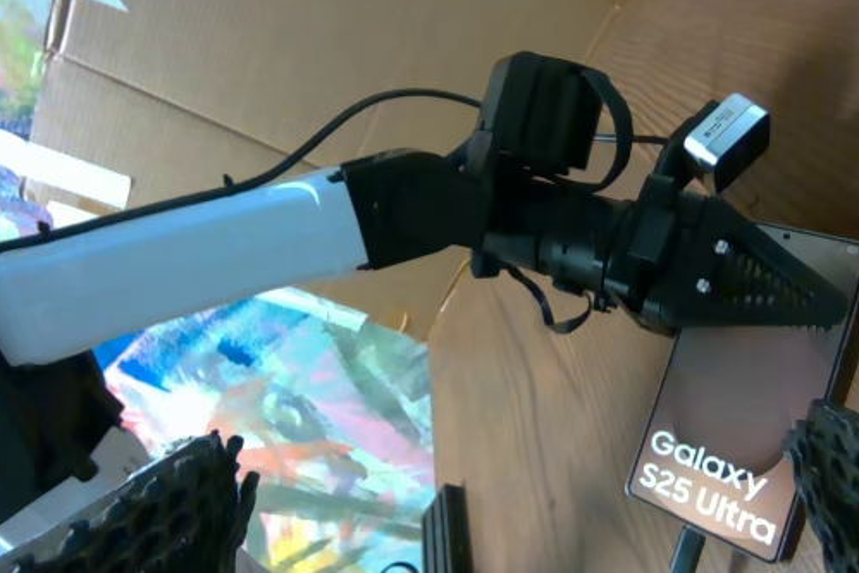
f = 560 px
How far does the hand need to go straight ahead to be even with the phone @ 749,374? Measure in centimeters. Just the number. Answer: 16.4
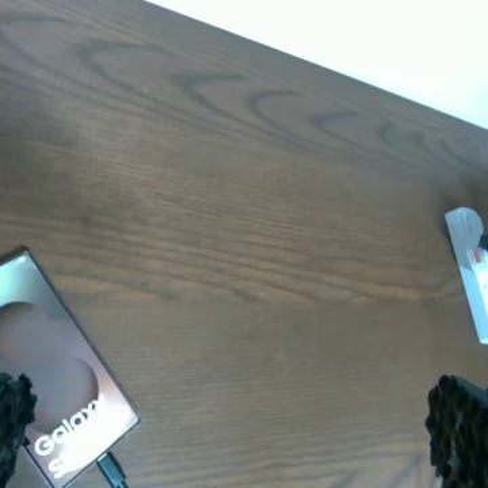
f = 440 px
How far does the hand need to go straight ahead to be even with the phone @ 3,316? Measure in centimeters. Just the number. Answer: 19.4
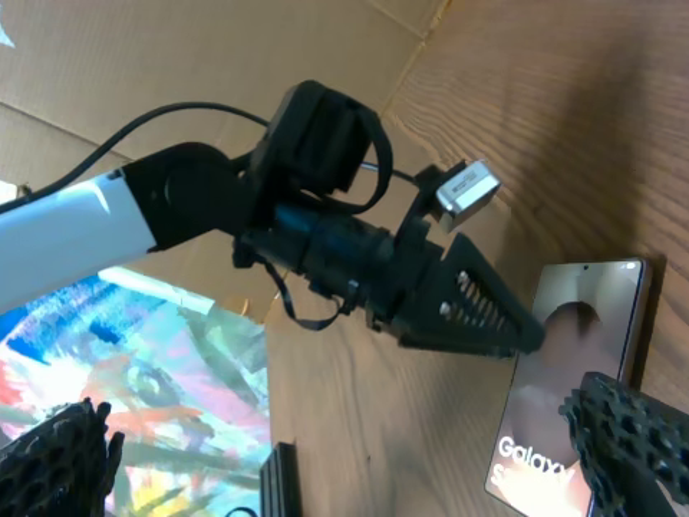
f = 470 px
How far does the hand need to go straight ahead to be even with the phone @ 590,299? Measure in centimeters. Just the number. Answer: 17.8
